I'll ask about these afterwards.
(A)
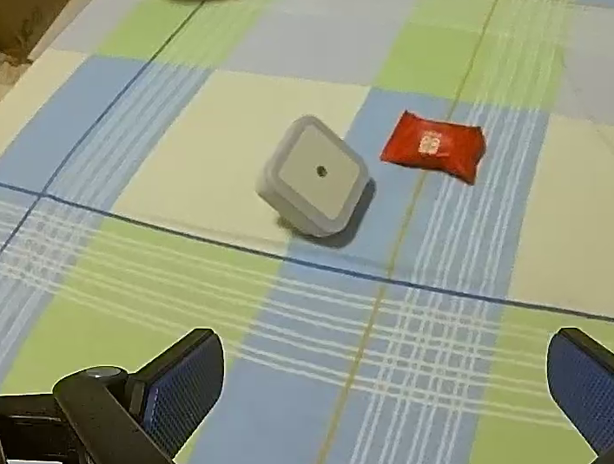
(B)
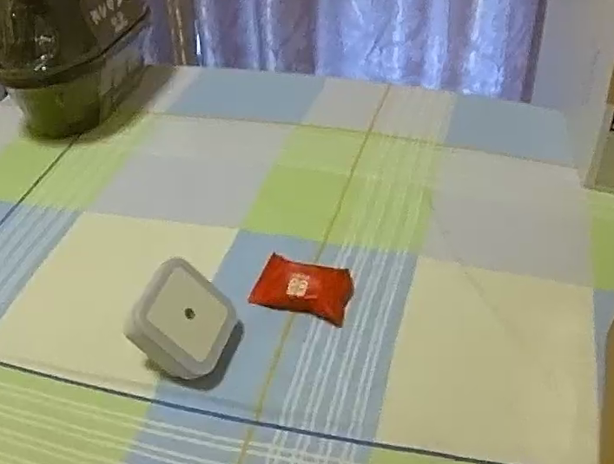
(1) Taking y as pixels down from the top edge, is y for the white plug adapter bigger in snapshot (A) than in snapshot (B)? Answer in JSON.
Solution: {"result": "no"}
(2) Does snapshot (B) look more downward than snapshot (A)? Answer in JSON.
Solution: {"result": "no"}
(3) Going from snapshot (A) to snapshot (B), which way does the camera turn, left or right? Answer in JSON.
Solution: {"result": "right"}
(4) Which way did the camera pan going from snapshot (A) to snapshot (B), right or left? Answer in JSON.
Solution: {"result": "right"}
